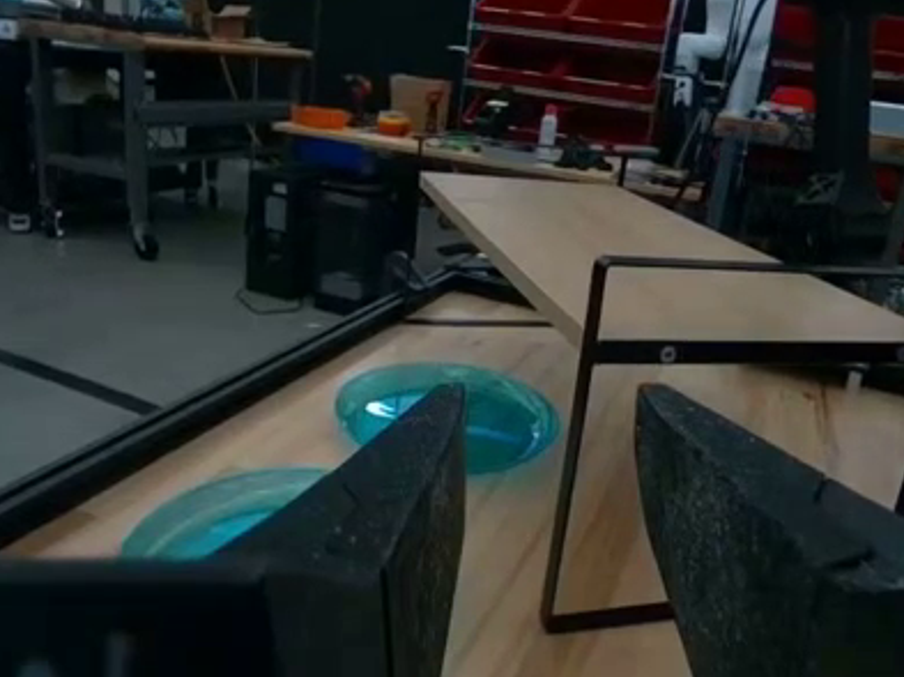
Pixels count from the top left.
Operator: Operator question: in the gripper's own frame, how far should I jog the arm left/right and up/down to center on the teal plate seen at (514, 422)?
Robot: 0.002 metres to the right, then 0.214 metres down
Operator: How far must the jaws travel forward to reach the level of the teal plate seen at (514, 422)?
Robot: Around 0.378 metres
